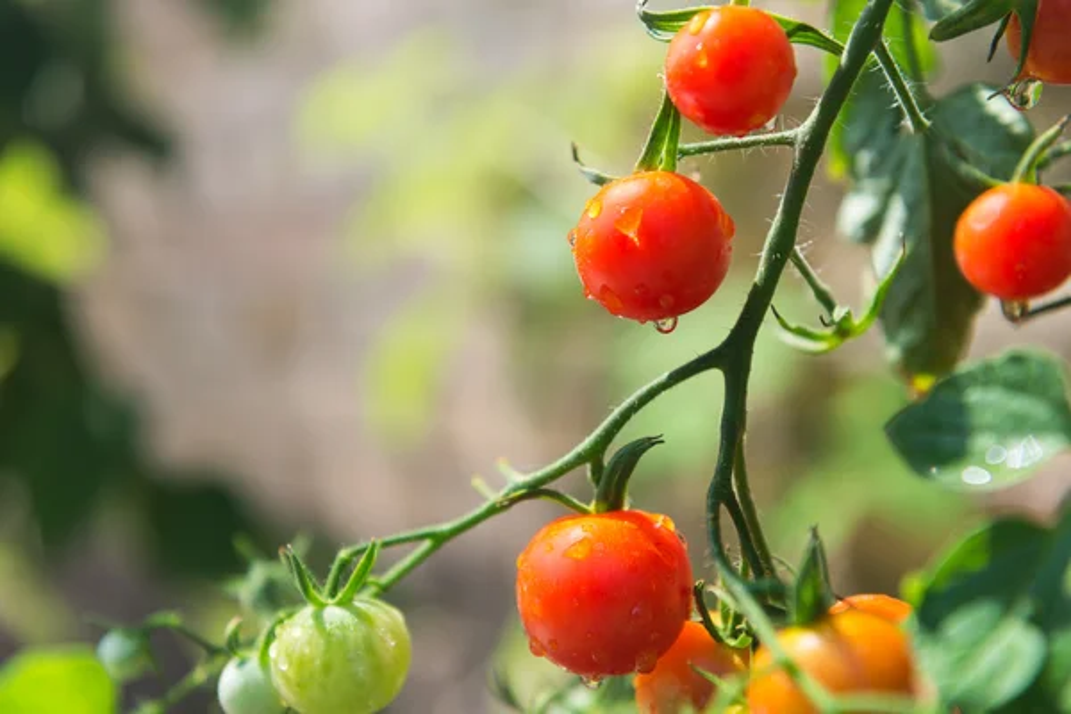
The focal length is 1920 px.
> I wonder if the green leaf at pixel (923, 215) is further away from the camera than the green stem at pixel (739, 143). Answer yes or no.
Yes
> Which of the point at (920, 306) and the red cherry tomato at pixel (604, 591) is at the front, depth-wise? Tell me briefly.
Looks like the red cherry tomato at pixel (604, 591).
> does the green sepal at pixel (838, 320) sit further than 70 cm away from the lens
Answer yes or no.
No
> How far off is the thin side stem at pixel (902, 90) from whoever took this picture? A rough figure will do. Tell me briefly.
It's roughly 30 cm from the lens.
> Work out how far the point at (938, 124) is from the camera's viewpoint. A rough figure will do. Tell me briefly.
Estimated at 33 cm.
